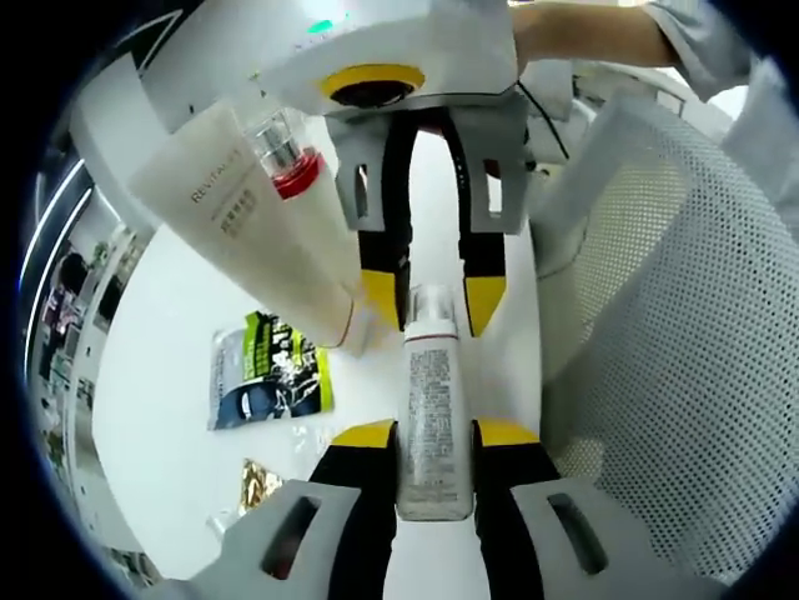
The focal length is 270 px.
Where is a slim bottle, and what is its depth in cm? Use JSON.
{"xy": [433, 419], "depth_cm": 9.8}
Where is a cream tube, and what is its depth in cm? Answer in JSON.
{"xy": [256, 206], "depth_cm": 9.0}
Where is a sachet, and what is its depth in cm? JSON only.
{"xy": [269, 370], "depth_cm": 20.2}
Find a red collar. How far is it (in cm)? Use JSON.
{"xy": [296, 179], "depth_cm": 11.4}
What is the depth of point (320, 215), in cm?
12.7
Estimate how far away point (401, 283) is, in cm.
14.1
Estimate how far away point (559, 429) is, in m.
0.159
